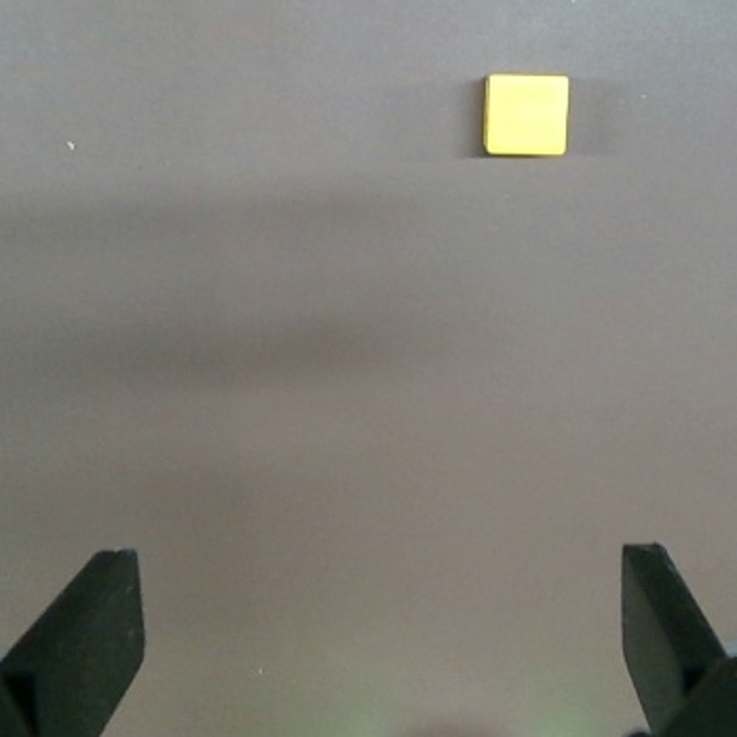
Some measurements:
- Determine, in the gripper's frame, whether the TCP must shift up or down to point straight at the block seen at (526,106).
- Up
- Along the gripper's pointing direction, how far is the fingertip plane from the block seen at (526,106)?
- 39.2 cm
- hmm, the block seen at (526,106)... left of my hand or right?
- Right
